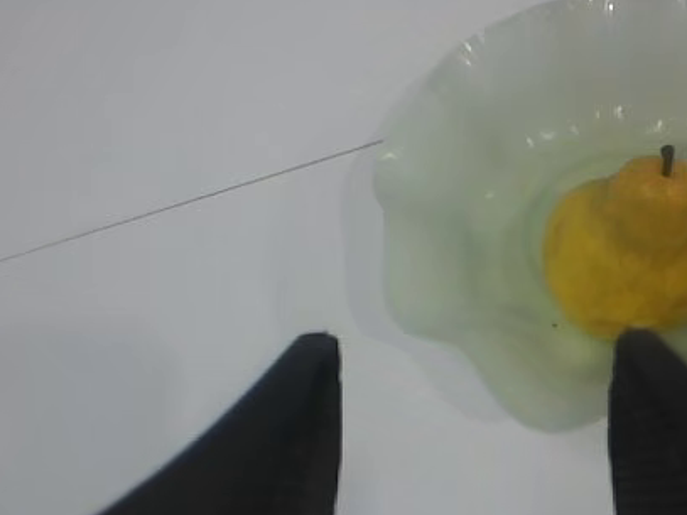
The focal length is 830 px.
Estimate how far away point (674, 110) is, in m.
0.422
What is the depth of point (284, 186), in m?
0.461
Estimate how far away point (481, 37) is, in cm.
41.7
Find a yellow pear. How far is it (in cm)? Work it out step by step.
Location: (632, 242)
Opposite edges: (597, 180), (666, 328)
Apparent size = √((666 − 597)² + (328 − 180)²) = 163 px
True size ≈ 6.7 cm
Distance from the camera = focal length × true size / apparent size = 830 × 6.7 / 163 = 34.1 cm
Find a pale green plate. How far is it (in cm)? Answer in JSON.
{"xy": [579, 85], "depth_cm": 42.9}
